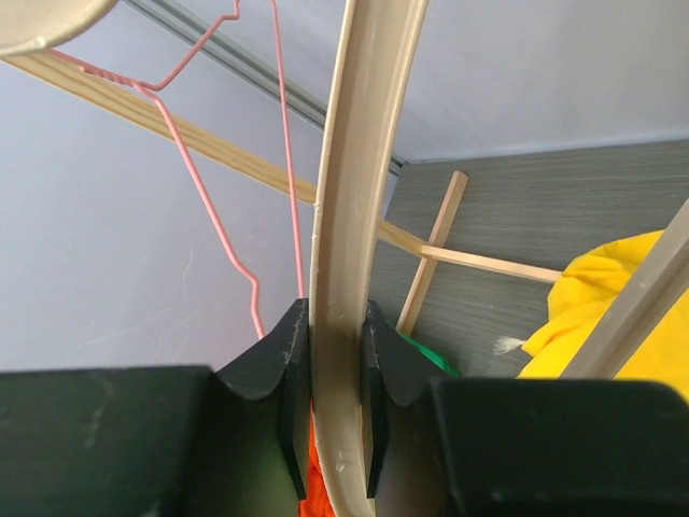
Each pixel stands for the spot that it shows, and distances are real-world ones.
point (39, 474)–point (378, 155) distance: 8 cm
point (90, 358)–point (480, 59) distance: 63 cm
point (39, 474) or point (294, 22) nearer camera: point (39, 474)
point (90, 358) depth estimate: 58 cm
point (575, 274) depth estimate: 40 cm
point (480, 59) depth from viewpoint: 46 cm
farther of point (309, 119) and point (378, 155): point (309, 119)
